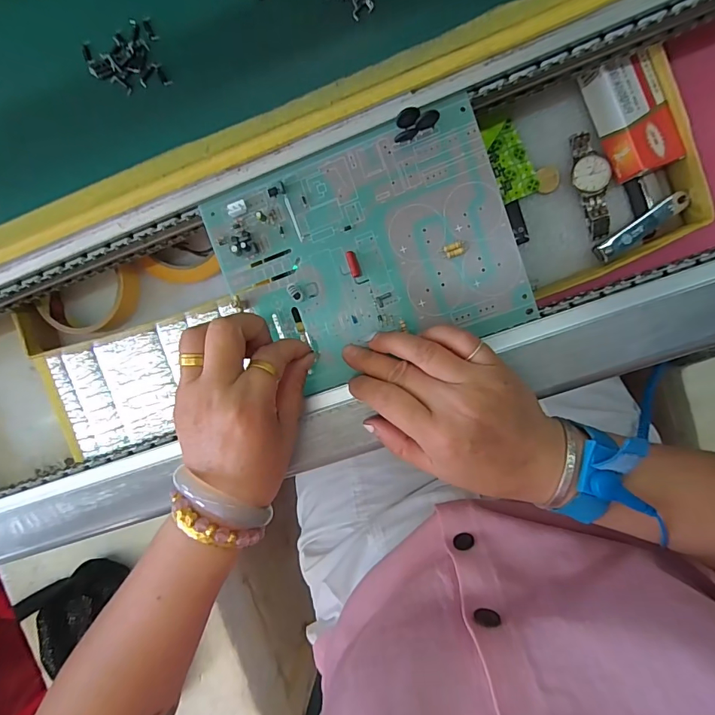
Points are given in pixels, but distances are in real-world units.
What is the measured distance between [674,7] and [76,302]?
490 millimetres

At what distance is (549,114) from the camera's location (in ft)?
1.101

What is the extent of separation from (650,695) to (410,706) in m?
0.110

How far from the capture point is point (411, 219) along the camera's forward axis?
0.279 meters

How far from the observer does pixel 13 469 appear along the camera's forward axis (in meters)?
0.455

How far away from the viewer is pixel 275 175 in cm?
28.4

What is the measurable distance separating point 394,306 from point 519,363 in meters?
0.087

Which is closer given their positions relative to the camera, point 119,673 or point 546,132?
point 119,673

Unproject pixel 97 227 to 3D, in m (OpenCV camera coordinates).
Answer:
(-0.177, -0.088, 0.295)

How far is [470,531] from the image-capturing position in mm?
318

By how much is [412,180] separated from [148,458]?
0.263m

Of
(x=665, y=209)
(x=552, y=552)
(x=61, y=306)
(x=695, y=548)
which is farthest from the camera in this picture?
(x=61, y=306)

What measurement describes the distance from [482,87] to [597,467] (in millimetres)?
237

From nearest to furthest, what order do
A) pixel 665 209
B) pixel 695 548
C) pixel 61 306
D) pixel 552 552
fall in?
pixel 695 548
pixel 552 552
pixel 665 209
pixel 61 306

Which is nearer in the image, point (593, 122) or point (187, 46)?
point (187, 46)

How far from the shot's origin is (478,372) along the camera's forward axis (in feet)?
0.792

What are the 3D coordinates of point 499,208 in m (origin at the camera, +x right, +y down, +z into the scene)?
(0.088, -0.093, 0.270)

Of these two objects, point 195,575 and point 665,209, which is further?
point 665,209

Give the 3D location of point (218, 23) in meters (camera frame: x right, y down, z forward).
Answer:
(-0.086, -0.207, 0.269)

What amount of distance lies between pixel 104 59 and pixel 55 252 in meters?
0.130

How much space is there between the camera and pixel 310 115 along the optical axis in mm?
267

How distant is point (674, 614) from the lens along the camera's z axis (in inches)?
8.62

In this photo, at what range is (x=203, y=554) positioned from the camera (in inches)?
10.06
